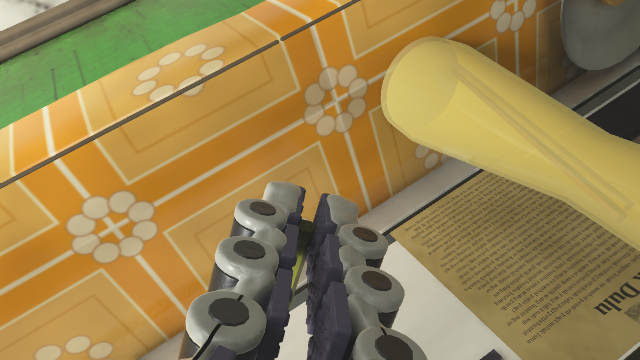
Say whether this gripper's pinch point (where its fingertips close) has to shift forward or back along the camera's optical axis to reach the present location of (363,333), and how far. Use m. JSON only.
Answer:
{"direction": "back", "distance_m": 0.054}

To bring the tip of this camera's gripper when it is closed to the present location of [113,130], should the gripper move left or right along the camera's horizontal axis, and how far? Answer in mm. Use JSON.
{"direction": "left", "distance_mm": 134}

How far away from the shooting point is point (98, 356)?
40.1cm

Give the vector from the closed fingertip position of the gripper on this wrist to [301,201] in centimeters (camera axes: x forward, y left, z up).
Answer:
(0.1, 0.1, 1.3)

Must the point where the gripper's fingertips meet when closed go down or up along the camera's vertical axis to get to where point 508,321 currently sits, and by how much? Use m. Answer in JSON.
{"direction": "down", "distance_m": 0.085}

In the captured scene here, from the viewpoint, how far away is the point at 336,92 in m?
0.389

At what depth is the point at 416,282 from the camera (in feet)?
1.301

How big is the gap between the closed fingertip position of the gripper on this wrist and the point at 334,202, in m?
0.016

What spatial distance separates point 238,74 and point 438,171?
24.1 cm

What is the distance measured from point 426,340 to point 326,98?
20.5 centimetres

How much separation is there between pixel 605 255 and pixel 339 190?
0.731ft

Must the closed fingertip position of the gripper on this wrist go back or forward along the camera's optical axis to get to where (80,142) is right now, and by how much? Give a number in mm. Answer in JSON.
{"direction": "forward", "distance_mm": 165}

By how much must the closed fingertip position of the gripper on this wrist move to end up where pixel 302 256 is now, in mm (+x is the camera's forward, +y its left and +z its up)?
(11, 1, -6)

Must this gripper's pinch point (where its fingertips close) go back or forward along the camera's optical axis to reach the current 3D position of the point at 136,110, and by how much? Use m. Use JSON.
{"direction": "forward", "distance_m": 0.174}

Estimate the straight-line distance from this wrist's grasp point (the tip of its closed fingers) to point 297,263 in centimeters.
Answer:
1.6

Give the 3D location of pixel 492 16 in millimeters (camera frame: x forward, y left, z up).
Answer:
(431, -158, 150)

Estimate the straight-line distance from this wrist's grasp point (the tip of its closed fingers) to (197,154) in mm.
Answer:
228

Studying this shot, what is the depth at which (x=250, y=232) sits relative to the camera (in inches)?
5.05

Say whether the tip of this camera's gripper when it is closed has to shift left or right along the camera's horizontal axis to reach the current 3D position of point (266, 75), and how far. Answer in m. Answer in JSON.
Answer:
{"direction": "left", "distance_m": 0.035}

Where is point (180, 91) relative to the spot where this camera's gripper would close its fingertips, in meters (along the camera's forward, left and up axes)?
(0.179, 0.092, 0.081)
